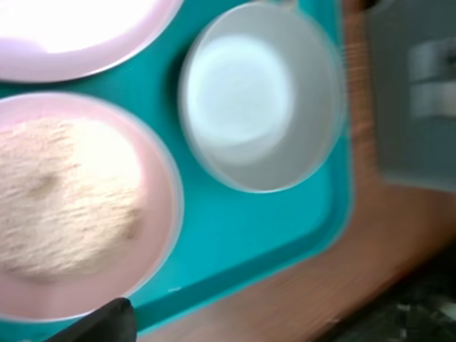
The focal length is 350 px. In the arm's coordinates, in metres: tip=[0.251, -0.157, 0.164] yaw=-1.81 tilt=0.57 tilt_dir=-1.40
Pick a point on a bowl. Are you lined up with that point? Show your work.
Bowl: pixel (9, 298)
Where the gripper would land: (148, 195)
Error right in the picture: about -0.080 m
Error up in the picture: about -0.049 m
Picture right, in the arm's axes = (cos(yaw), sin(yaw)) = (cos(-1.81), sin(-1.81)) = (-0.237, -0.972)
Picture up, in the arm's axes = (-sin(yaw), cos(yaw)) = (0.972, -0.237)
Move = error right * picture right + error up * picture up = -0.080 * (-0.237, -0.972) + (-0.049) * (0.972, -0.237) = (-0.029, 0.089) m
Target = tip + move = (0.251, -0.157) + (-0.029, 0.089) = (0.222, -0.068) m
Length of the move = sqrt((-0.029)^2 + 0.089^2) = 0.094 m
Lined up (within 0.02 m)? 0.094 >= 0.02, so no
